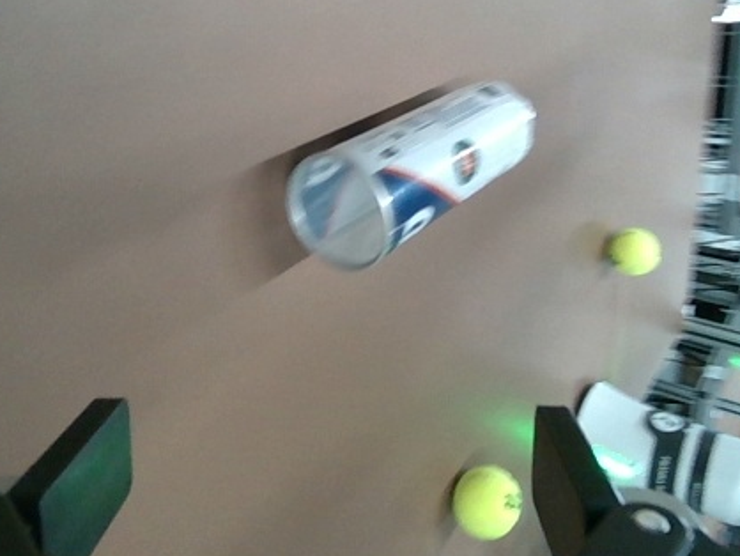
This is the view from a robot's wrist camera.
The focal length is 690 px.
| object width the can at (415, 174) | 6.8 centimetres |
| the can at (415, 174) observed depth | 41.7 centimetres |
